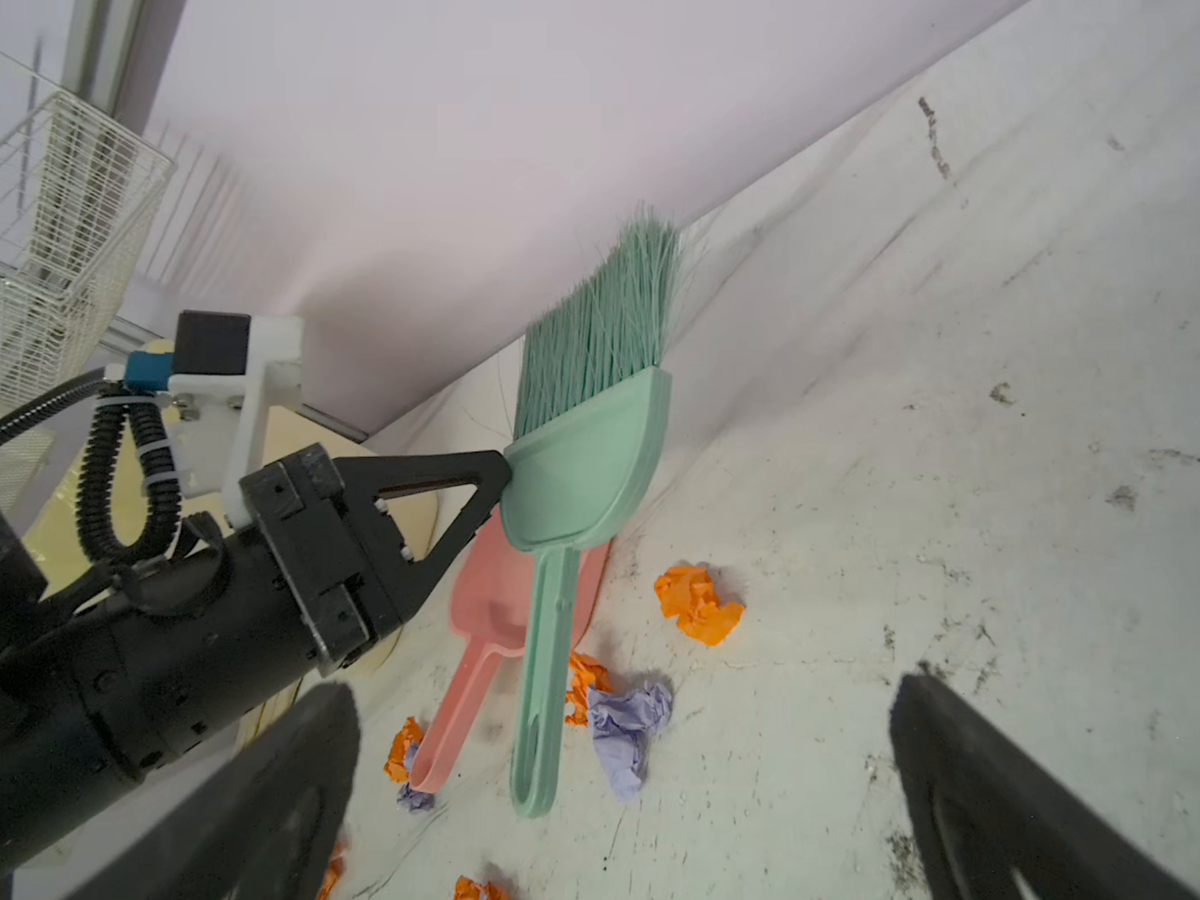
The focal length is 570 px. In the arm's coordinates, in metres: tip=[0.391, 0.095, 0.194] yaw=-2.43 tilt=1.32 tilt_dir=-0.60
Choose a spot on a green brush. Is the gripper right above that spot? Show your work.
Green brush: at (590, 412)
Where the gripper would land: (989, 819)
Error right in the image: about -0.054 m
Error up in the image: about 0.117 m
Image right, in the arm's axes = (cos(yaw), sin(yaw)) = (cos(-2.43), sin(-2.43)) = (-0.757, -0.653)
Image up, in the arm's axes = (-sin(yaw), cos(yaw)) = (0.653, -0.757)
Move = error right * image right + error up * image up = -0.054 * (-0.757, -0.653) + 0.117 * (0.653, -0.757) = (0.117, -0.053) m
Target = tip + move = (0.391, 0.095) + (0.117, -0.053) = (0.508, 0.042) m
Distance to move = sqrt(0.117^2 + (-0.053)^2) = 0.128 m
Lined up (within 0.02 m)? 0.128 >= 0.02, so no
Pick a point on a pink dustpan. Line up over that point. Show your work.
Pink dustpan: at (494, 614)
Where the gripper would land: (989, 819)
Error right in the image: about -0.295 m
Error up in the image: about 0.146 m
Image right, in the arm's axes = (cos(yaw), sin(yaw)) = (cos(-2.43), sin(-2.43)) = (-0.757, -0.653)
Image up, in the arm's axes = (-sin(yaw), cos(yaw)) = (0.653, -0.757)
Move = error right * image right + error up * image up = -0.295 * (-0.757, -0.653) + 0.146 * (0.653, -0.757) = (0.319, 0.082) m
Target = tip + move = (0.391, 0.095) + (0.319, 0.082) = (0.710, 0.177) m
Distance to move = sqrt(0.319^2 + 0.082^2) = 0.329 m
Lined up before moving (within 0.02 m)? 0.329 >= 0.02, so no
